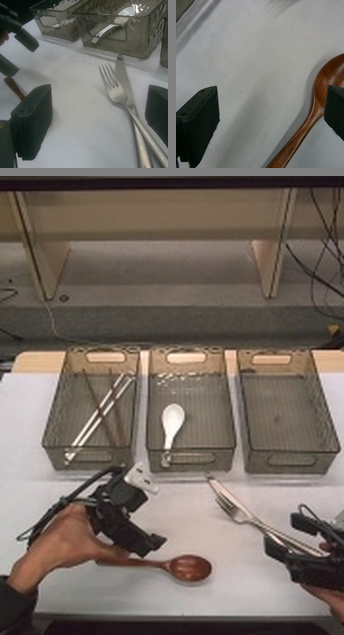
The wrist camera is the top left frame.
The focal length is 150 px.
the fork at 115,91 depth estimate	0.227 m.
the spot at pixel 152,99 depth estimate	0.094 m.
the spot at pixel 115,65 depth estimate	0.272 m.
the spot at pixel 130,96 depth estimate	0.213 m.
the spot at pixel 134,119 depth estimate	0.181 m.
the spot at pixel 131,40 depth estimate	0.247 m.
